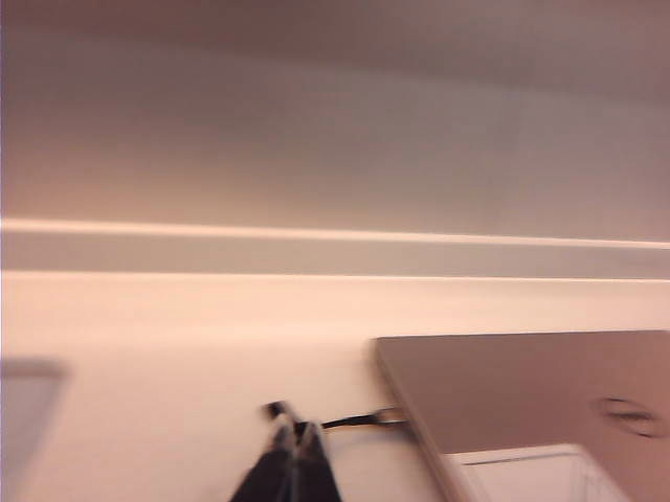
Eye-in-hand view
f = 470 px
### Please report the distance between the lens and the spot at pixel (x=28, y=70). Report lengths in cm. Number only.
42.1

### Please report the distance between the lens and the spot at pixel (x=236, y=249). Report lengths in cm. Number only.
52.3

### Please report the distance between the lens and the spot at pixel (x=72, y=358). Report lengths in cm. Number only.
36.9

### Please report the distance between the lens and the spot at pixel (x=152, y=115). Report lengths in cm. Number only.
46.1

